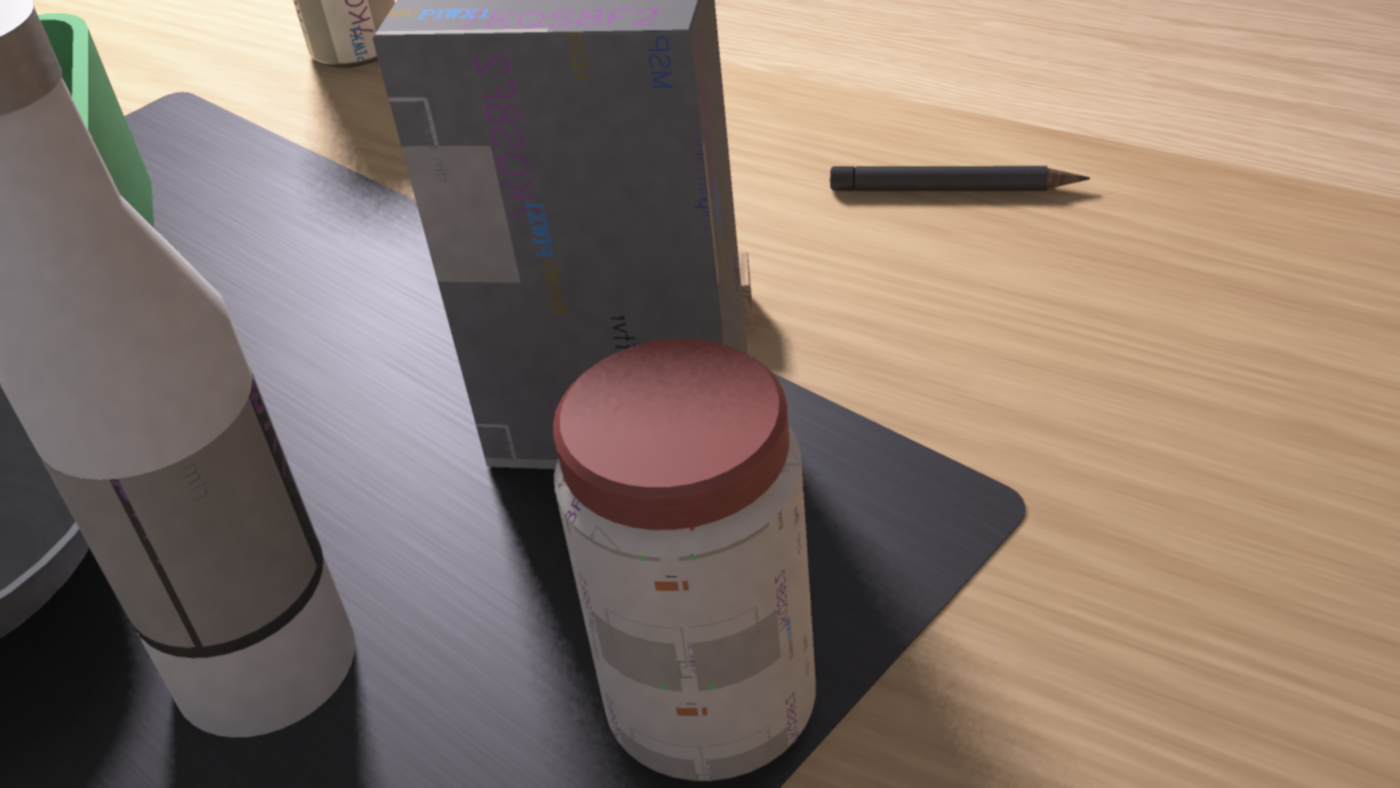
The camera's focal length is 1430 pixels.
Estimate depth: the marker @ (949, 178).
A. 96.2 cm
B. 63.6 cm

B. 63.6 cm

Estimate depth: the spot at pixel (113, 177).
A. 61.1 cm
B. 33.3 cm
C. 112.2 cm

A. 61.1 cm

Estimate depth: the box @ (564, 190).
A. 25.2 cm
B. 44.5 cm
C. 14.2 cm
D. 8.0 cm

B. 44.5 cm

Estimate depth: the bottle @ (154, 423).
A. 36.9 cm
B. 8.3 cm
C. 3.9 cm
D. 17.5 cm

A. 36.9 cm

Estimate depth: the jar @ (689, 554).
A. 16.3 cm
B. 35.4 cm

B. 35.4 cm

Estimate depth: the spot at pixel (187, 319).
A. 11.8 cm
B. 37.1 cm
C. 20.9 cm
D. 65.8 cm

B. 37.1 cm

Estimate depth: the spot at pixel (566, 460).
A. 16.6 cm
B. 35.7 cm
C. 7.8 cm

B. 35.7 cm

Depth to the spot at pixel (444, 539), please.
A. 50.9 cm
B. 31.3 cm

A. 50.9 cm

